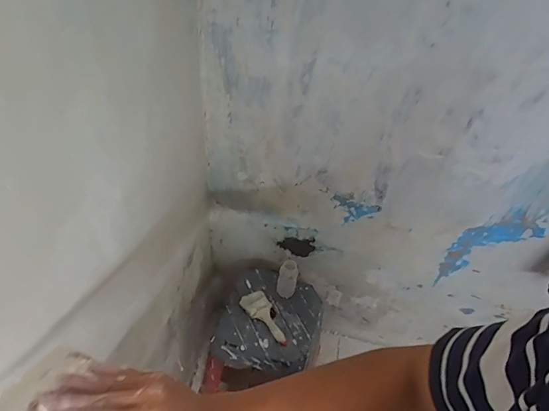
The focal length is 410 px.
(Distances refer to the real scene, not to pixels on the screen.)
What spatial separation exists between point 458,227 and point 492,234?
9.1 centimetres

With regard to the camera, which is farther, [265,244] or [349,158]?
[265,244]

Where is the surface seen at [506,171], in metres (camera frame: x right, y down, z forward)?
(0.539, -0.079, 0.949)

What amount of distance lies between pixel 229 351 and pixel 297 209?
1.377ft

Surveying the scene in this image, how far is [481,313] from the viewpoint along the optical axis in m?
1.329

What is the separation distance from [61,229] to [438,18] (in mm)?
635

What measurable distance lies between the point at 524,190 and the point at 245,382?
1046 mm

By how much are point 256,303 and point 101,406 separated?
0.780 m

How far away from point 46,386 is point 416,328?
1.329m

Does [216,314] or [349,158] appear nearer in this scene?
[349,158]

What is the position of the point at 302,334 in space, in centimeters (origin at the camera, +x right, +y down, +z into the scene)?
(7.5, 35.2, 111.8)

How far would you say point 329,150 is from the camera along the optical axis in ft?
3.070

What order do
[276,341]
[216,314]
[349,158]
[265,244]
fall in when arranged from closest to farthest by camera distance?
[349,158] → [276,341] → [265,244] → [216,314]

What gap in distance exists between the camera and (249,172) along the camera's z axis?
1039mm

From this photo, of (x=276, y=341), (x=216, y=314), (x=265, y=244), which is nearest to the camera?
(x=276, y=341)

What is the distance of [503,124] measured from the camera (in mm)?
843

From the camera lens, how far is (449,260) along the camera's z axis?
3.828 feet

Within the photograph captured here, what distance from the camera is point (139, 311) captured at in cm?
78.0

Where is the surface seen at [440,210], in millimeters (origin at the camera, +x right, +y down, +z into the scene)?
(419, 13, 1033)

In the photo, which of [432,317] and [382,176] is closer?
[382,176]

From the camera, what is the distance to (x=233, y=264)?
4.306ft

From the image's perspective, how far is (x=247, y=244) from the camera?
49.18 inches

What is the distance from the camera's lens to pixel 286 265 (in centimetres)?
109.8
